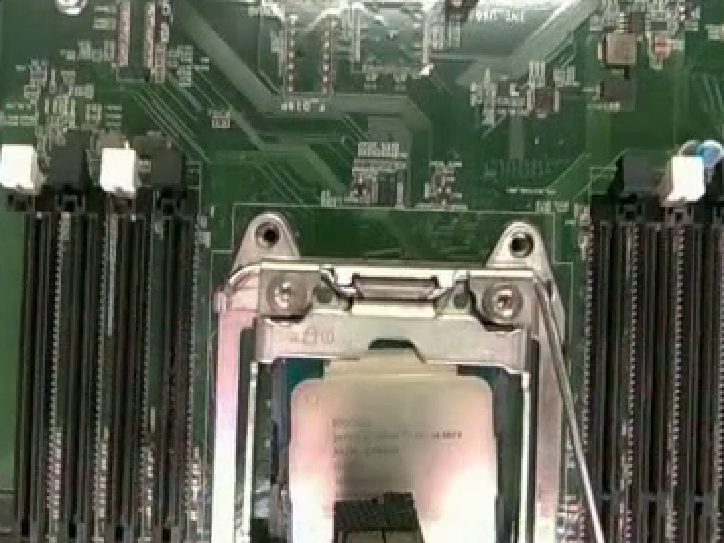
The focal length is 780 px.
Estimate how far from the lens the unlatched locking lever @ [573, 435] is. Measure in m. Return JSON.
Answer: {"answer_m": 0.174}
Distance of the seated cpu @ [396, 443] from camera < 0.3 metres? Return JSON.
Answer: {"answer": true}
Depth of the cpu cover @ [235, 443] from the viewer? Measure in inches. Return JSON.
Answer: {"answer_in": 6.7}
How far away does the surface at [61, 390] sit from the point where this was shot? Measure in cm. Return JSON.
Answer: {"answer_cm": 17.0}
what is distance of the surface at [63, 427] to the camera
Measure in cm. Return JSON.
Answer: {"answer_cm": 17.0}
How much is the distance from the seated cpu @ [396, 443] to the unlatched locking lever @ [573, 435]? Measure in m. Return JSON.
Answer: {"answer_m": 0.039}
